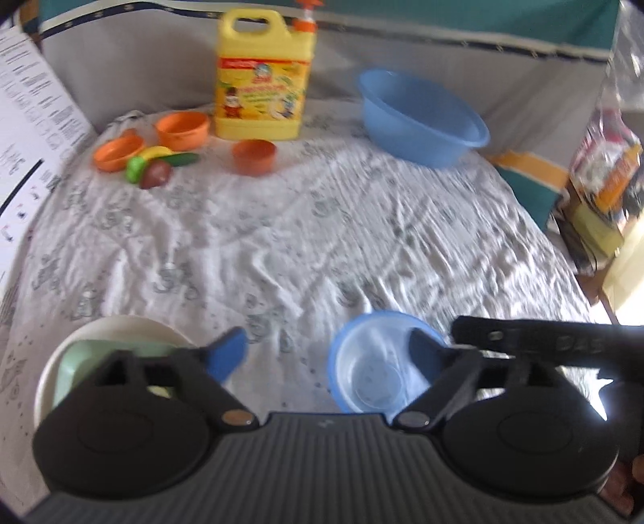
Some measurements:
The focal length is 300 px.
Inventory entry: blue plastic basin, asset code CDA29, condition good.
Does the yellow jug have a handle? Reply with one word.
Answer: Yes
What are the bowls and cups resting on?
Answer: A wrinkled white printed cloth
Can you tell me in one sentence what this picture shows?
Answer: A black gripper is held over a patterned white cloth with a yellow jug, small orange cups, toy-like fruits and vegetables, and several bowls on it.
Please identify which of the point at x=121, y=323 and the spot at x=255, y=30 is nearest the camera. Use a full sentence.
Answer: In the depth comparison of the point at x=121, y=323 and the spot at x=255, y=30, the closer one is the point at x=121, y=323.
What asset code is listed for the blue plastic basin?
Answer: The asset code listed is CDA29.
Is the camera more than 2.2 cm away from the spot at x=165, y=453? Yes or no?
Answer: yes
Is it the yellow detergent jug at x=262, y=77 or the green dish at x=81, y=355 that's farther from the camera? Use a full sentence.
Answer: In this photo, of the yellow detergent jug at x=262, y=77 and the green dish at x=81, y=355, the more distant one is the yellow detergent jug.
